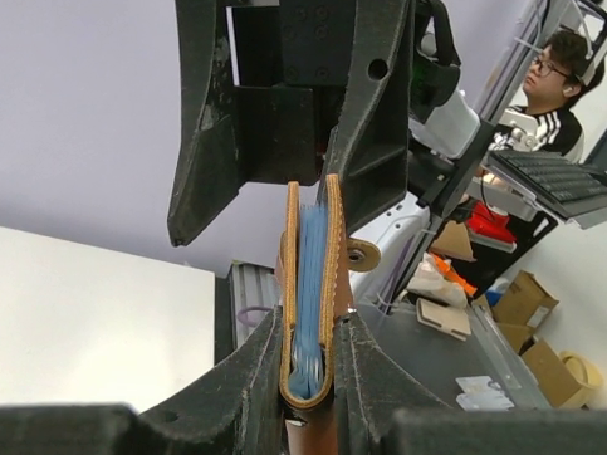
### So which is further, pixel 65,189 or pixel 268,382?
Pixel 65,189

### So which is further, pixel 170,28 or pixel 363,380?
Pixel 170,28

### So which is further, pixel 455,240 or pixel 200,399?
Pixel 455,240

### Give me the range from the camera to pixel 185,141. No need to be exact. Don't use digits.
Two hundred fifteen millimetres

